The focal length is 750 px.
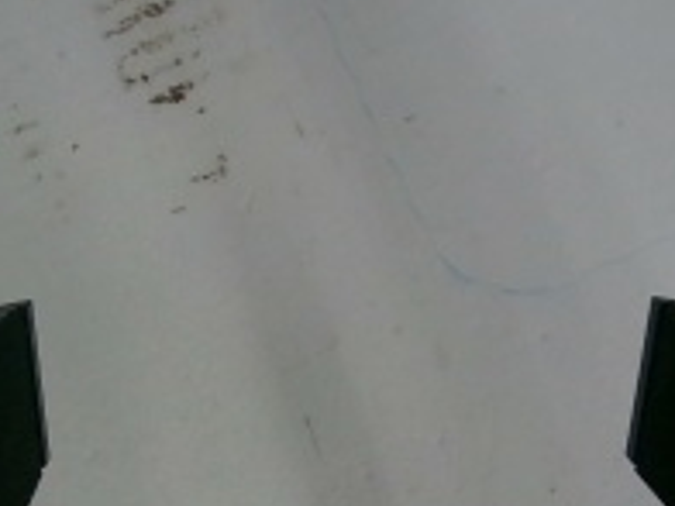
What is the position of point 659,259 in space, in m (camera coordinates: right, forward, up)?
(0.109, 0.268, -0.003)

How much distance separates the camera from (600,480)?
9.71 inches

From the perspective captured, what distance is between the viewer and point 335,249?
10.19 inches

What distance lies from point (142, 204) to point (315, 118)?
0.224 ft

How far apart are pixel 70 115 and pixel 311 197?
0.092 meters

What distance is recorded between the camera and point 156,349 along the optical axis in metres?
0.245

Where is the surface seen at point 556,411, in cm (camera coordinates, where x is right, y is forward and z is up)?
(7.1, 25.1, -5.2)

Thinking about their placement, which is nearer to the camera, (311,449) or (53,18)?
(311,449)

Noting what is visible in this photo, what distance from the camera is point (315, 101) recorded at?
272 millimetres

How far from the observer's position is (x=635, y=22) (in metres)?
0.291

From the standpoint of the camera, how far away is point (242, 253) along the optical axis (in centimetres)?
25.5

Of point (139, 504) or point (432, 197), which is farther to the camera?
point (432, 197)

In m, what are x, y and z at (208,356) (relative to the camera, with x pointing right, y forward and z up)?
(-0.043, 0.245, -0.034)

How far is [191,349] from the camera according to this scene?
0.806 ft

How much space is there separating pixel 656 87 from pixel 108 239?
202 millimetres

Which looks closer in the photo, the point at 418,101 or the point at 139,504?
the point at 139,504

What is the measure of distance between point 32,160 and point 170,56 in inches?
2.46

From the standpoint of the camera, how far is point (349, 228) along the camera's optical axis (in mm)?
261

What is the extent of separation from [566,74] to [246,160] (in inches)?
4.71

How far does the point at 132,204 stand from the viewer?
0.257 meters

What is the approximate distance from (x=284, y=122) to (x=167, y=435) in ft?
0.382
